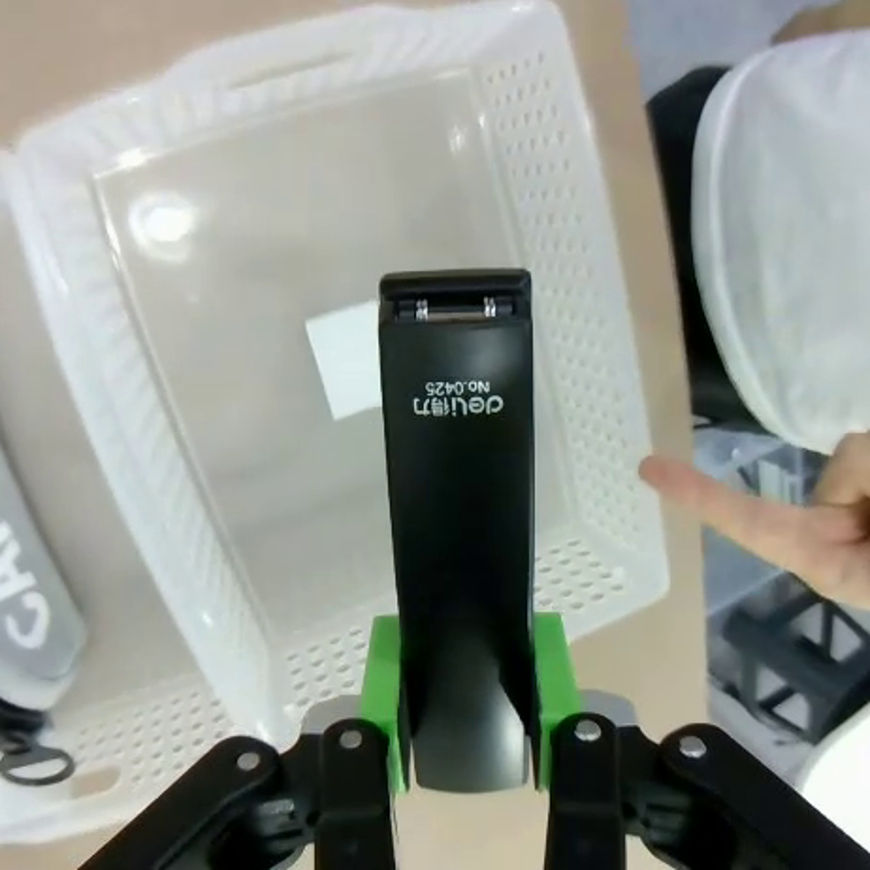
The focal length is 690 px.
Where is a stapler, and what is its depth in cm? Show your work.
Pixel: (458, 547)
Edge pixels: (393, 532), (534, 529)
Apparent size = sqrt((534 - 393)^2 + (532 - 529)^2) = 141 px
Real size ≈ 2.8 cm
Distance from the camera = focal length * real size / apparent size = 690 * 2.8 / 141 = 13.7 cm
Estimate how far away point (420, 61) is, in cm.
26.4
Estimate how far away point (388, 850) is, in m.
0.086
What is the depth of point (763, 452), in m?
1.509
